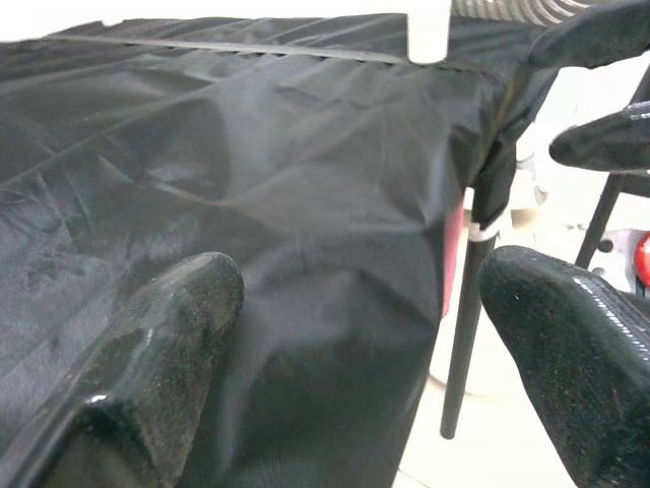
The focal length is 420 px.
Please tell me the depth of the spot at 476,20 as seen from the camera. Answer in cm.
Maybe 31.9 cm.
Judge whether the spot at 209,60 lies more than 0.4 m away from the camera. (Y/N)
N
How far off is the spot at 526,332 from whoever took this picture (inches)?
Looks like 3.2 in.
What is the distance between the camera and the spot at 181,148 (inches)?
I'd estimate 6.8 in.
